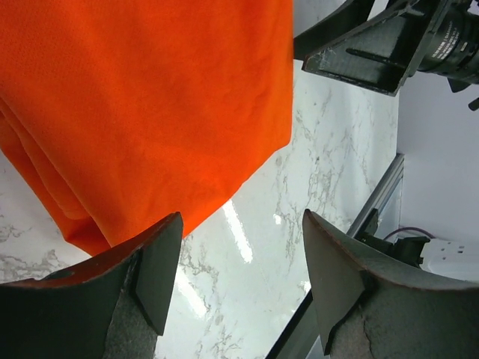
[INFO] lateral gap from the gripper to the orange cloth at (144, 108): Left by 5.8cm
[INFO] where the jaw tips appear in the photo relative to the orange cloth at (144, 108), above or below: Below
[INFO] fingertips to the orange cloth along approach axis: 6.3cm
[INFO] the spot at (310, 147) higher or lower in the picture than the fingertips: Higher
